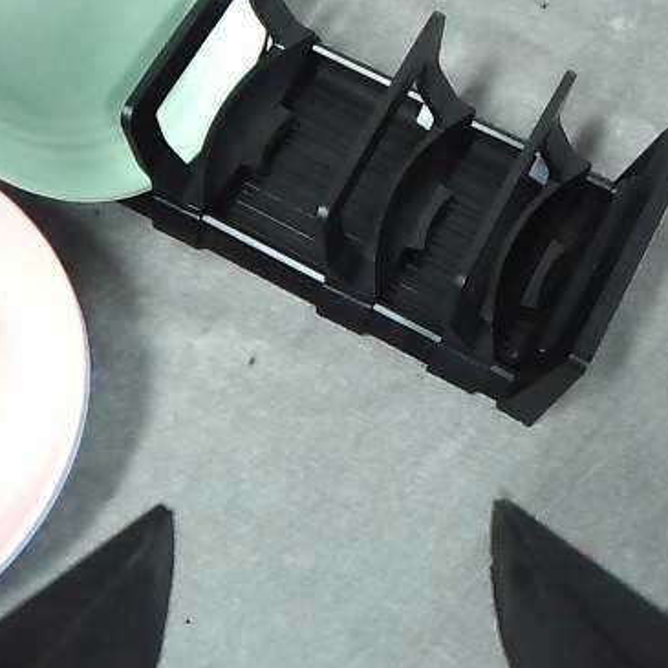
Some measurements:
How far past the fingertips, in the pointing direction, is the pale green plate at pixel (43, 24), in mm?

239 mm

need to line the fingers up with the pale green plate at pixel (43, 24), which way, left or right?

Left

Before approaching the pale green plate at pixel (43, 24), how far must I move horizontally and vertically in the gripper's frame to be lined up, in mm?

Left: 111 mm / up: 67 mm

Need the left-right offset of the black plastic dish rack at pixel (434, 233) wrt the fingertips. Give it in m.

Right: 0.042 m

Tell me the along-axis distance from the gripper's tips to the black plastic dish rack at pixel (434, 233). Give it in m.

0.224 m

